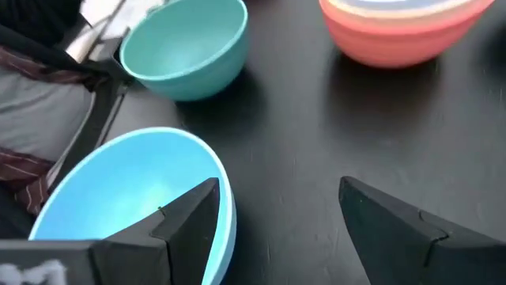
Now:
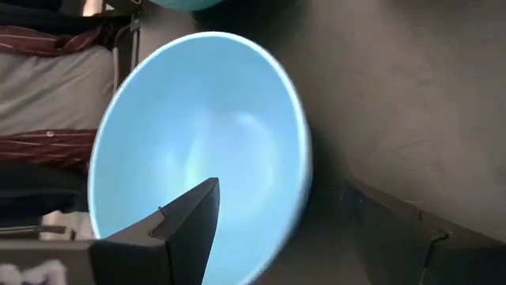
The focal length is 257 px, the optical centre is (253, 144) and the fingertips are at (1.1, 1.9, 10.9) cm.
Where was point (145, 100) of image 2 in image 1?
[113, 163]
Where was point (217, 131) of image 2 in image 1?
[158, 200]
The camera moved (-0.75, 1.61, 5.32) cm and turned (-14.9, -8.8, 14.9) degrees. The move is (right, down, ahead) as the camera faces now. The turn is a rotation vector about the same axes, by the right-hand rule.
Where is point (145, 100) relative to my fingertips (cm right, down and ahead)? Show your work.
In image 1: (113, 163)
Lens distortion: small
Corrected for the turn = (113, 163) rotated by (14.9, 8.8, -14.9) degrees = (161, 126)
Parallax in y = 126 - 100 = 26 px
Pixels from centre = 126 - 144 = -18 px
Depth = (focal length * move down - pixels from centre * move ahead) / parallax = (257 * 1.61 - (-18) * 5.32) / 26 = (413.77 - (-95.76)) / 26 = 509.53 / 26 = 19.6 cm
Right of the camera = (x - centre x) * depth / focal length = (145 - 253) * 19.6 / 257 = -8.2 cm
Down from the camera = (y - centre y) * depth / focal length = (100 - 144) * 19.6 / 257 = -3.4 cm
From the fingertips = (right, down, depth) - fingertips = (-8.2, -3.4, 19.6) - (1.1, 1.9, 10.9) = (-9.3, -5.3, 8.7) cm
Would the fingertips close on that exact spot? no
